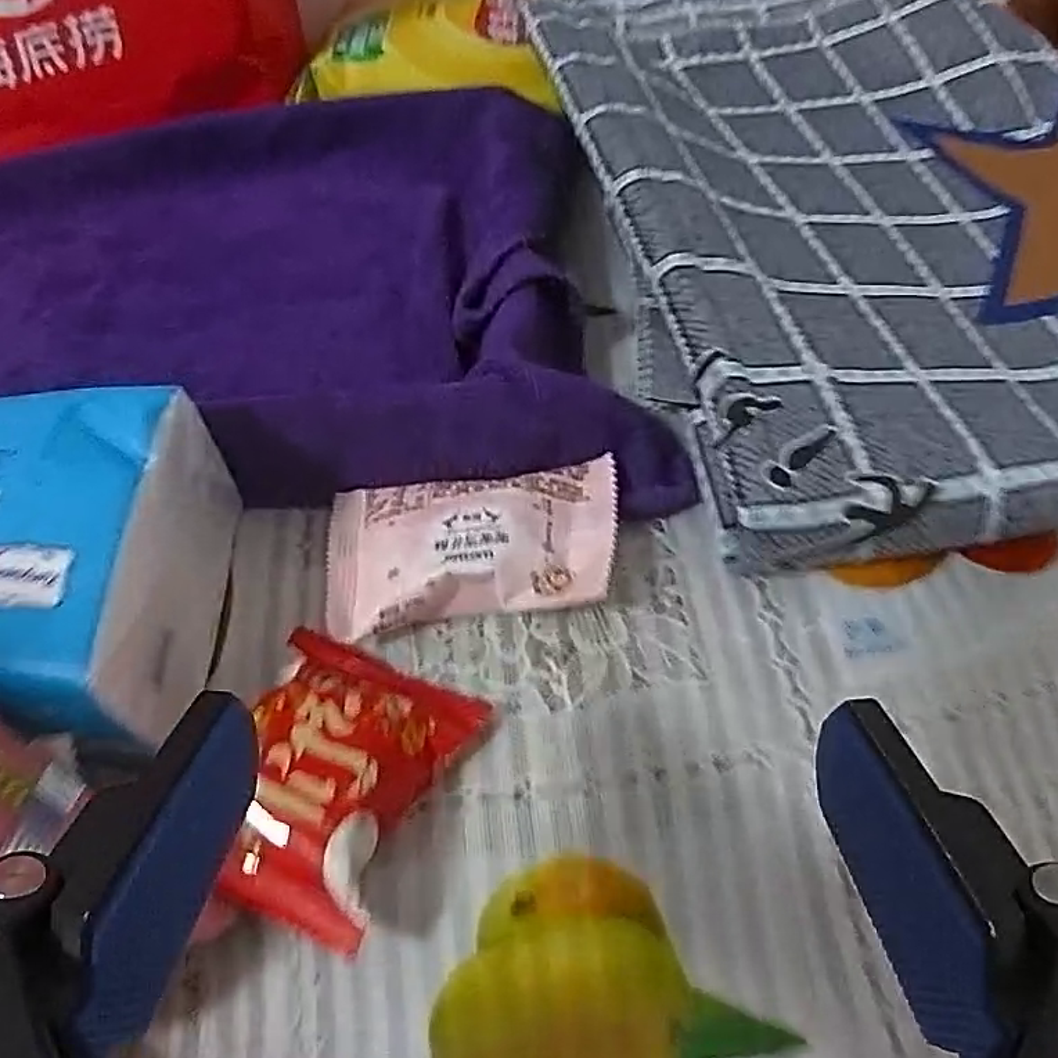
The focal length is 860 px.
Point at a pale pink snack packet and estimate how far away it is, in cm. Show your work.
Location: (421, 553)
Edges: (329, 569), (617, 528)
Size in the image = √((617 − 329)² + (569 − 528)²) = 291 px
Physical size ≈ 7.5 cm
Distance from the camera = focal length × physical size ÷ size in the image = 860 × 7.5 ÷ 291 = 22.2 cm
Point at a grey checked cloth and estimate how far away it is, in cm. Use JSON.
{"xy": [752, 110], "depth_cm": 34.1}
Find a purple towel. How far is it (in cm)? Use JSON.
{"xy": [345, 277], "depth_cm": 31.3}
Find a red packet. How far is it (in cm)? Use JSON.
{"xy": [352, 734], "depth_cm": 17.7}
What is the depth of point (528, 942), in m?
0.163
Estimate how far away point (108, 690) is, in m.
0.156
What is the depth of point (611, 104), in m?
0.285
